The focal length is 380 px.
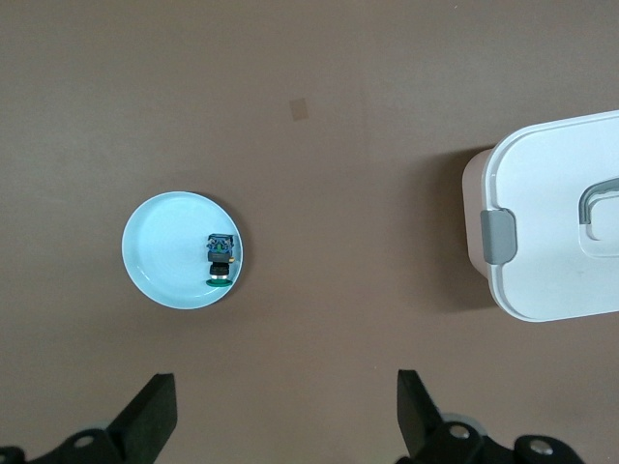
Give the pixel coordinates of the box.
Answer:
(551, 290)

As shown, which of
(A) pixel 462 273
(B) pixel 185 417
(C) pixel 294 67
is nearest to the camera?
(C) pixel 294 67

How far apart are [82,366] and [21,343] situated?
105mm

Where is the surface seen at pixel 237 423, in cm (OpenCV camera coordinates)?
(-13.1, 32.6, 64.8)

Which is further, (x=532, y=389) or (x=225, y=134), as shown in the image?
(x=532, y=389)

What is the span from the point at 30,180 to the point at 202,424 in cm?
48.6

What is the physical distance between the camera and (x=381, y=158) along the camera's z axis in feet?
1.863

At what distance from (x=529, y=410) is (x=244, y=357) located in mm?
503

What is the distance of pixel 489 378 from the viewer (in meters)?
0.635

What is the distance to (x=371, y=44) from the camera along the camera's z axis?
53.9cm

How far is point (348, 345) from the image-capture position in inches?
24.51

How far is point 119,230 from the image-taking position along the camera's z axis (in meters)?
0.585

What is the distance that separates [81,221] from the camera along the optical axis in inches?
22.92

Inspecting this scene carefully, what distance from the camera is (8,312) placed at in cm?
60.8

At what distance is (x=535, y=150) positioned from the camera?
41.6cm

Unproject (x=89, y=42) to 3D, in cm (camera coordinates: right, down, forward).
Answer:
(-32.1, -28.0, 53.5)

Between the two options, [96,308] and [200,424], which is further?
[200,424]

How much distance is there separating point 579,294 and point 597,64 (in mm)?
350
